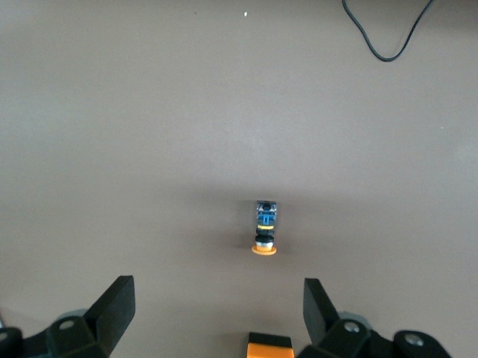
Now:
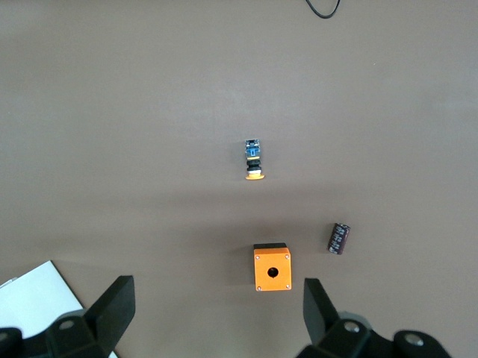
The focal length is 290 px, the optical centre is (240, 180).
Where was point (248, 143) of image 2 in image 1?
[262, 206]
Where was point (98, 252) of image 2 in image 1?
[54, 306]
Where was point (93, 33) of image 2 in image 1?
[93, 40]
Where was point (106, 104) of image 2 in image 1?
[93, 128]
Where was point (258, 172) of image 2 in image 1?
[269, 245]
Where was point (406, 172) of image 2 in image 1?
[466, 274]
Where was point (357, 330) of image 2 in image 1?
on the gripper
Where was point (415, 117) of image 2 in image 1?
out of view
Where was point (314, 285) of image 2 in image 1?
on the gripper
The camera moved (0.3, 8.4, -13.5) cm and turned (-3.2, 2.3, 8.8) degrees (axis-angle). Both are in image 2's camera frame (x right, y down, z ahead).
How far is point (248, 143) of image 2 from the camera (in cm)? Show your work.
Same point in image 1: (262, 206)
Lens distortion: small
Corrected for the turn = (262, 206) rotated by (3.2, -2.3, -8.8) degrees = (253, 187)
Disparity in y = 187 - 143 = 44 px
Pixels from centre = 187 - 180 = 7 px
Depth = (focal length * move down - pixels from centre * move ahead) / disparity = (290 * 8.4 - 7 * (-13.5)) / 44 = (2436 - (-94.5)) / 44 = 2530.5 / 44 = 57.5 cm
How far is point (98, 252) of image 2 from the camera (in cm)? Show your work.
Same point in image 1: (54, 306)
Lens distortion: small
Corrected for the turn = (54, 306) rotated by (3.2, -2.3, -8.8) degrees = (63, 318)
Disparity in y = 318 - 252 = 66 px
Pixels from centre = 318 - 180 = 138 px
Depth = (focal length * move down - pixels from centre * move ahead) / disparity = (290 * 8.4 - 138 * (-13.5)) / 66 = (2436 - (-1863)) / 66 = 4299 / 66 = 65.1 cm
